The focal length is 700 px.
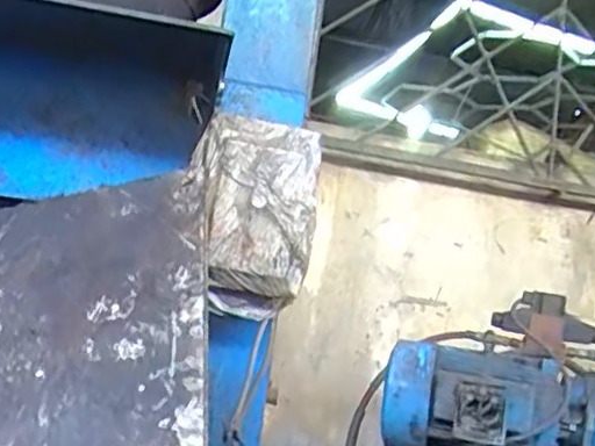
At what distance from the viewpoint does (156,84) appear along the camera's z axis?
1.121 metres

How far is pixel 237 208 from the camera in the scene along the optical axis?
3.521ft

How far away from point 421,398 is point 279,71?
0.588 m

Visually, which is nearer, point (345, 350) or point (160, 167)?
point (160, 167)

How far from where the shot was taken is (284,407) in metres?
1.743

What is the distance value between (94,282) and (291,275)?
0.979 feet

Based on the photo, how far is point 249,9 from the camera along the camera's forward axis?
1202 mm

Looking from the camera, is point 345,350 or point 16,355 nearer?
point 16,355

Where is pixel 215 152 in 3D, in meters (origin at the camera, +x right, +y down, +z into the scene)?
(-0.125, -0.107, 1.075)

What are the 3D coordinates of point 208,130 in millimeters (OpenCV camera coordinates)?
(-136, -141, 1079)

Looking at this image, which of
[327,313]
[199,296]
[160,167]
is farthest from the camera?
[327,313]

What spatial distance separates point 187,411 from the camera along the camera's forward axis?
0.968 m

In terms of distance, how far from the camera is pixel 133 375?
3.290ft

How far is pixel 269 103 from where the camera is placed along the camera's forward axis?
1208 millimetres

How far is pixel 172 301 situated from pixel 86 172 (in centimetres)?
29.4

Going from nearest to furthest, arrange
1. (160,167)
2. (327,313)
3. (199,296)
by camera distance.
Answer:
(199,296), (160,167), (327,313)

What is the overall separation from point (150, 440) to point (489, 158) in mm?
1247

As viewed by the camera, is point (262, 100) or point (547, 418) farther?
point (262, 100)

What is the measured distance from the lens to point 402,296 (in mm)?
1769

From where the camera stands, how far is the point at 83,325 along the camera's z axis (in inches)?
41.44

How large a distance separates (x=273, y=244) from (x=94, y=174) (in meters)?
0.326

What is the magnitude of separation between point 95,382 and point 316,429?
2.753ft

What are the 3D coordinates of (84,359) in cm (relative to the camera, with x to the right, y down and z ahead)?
(-31.1, 19.9, 102.9)
